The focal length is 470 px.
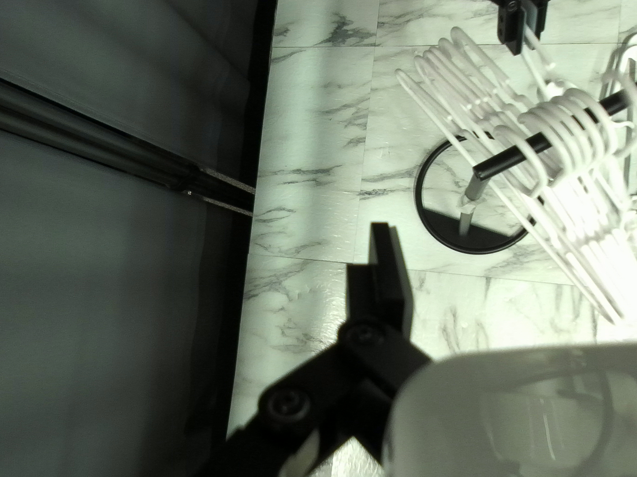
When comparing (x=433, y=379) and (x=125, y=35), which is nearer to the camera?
(x=433, y=379)

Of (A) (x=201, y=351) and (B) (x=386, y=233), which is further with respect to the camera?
(A) (x=201, y=351)

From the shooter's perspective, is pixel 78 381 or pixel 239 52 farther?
pixel 239 52

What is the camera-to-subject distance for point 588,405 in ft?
0.234

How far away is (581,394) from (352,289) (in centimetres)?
6.5

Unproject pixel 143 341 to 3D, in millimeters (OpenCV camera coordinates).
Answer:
(-237, 141, 665)

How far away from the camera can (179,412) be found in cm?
75.1

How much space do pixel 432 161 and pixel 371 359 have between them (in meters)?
0.578

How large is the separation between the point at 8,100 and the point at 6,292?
7.03 inches

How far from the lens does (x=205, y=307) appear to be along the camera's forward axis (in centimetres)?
81.3

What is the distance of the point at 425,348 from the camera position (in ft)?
2.049

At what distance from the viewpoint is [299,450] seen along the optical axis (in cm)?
9.3

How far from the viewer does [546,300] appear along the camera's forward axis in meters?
0.591

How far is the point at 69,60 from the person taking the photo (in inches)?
20.53

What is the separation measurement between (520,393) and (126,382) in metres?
0.647

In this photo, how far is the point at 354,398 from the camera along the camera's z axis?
0.103 m

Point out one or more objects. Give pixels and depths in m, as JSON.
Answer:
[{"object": "dark curtain", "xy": [38, 309], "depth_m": 0.505}]

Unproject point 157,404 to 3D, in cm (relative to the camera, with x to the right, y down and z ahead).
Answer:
(-23.0, 23.9, 69.8)
